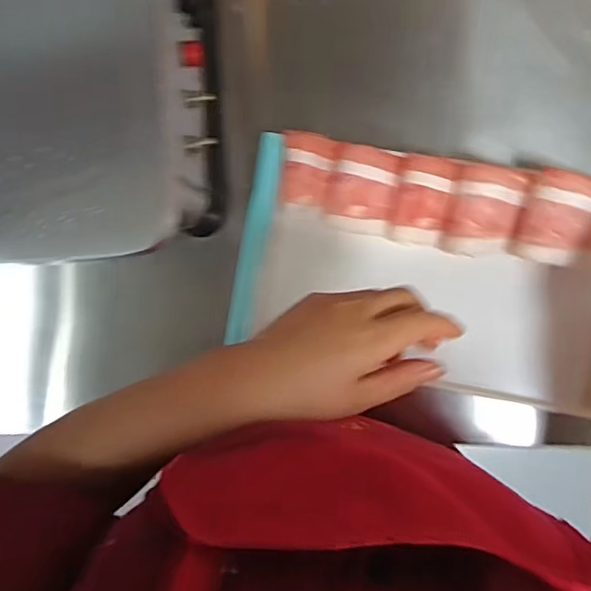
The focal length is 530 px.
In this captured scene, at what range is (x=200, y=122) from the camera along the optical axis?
44.8 cm

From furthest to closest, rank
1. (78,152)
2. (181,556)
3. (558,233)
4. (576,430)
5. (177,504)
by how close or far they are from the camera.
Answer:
(576,430) → (558,233) → (78,152) → (177,504) → (181,556)

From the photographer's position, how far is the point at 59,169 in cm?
27.9

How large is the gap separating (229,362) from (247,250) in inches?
7.19

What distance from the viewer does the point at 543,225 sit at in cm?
43.0

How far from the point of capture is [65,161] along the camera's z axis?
0.278m

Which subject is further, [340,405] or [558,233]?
[558,233]

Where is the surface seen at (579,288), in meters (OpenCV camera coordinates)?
(0.235, -0.006, 0.446)

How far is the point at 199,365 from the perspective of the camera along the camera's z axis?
0.327m

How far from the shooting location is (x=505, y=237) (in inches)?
17.72

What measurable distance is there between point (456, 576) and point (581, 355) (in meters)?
0.278

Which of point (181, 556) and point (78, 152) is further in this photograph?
point (78, 152)

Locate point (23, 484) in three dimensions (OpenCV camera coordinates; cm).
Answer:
(-15.8, 10.9, 30.9)

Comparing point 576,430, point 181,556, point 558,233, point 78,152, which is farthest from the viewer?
point 576,430

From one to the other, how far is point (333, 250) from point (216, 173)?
18.5 centimetres

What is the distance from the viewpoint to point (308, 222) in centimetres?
47.3

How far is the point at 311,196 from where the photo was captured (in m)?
0.469

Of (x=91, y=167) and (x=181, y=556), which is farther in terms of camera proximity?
(x=91, y=167)

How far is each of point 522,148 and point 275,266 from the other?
288 millimetres

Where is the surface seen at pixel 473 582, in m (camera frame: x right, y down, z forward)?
(0.079, 0.127, 0.240)

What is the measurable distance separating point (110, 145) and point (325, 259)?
235 millimetres

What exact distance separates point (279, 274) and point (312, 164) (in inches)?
4.01

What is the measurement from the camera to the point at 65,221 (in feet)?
0.921
